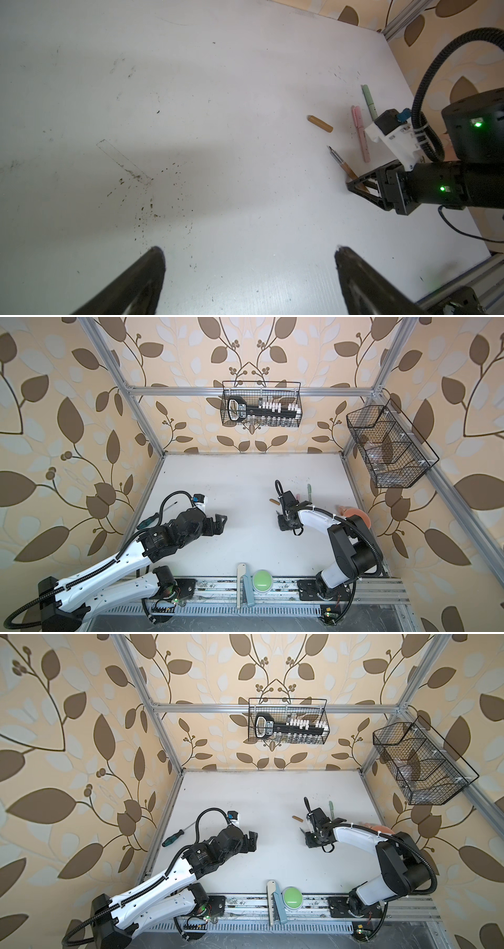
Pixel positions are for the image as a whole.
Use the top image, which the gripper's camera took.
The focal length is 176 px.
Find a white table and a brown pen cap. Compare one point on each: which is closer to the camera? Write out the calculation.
White table: at (218, 109), depth ≈ 31.7 cm
Brown pen cap: at (320, 124), depth ≈ 37.7 cm
Comparison: 31.7 < 37.7
Answer: white table
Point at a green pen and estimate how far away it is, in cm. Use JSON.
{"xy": [369, 102], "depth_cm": 46.4}
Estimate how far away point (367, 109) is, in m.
0.464
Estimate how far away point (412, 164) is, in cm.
26.4
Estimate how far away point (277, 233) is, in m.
0.280
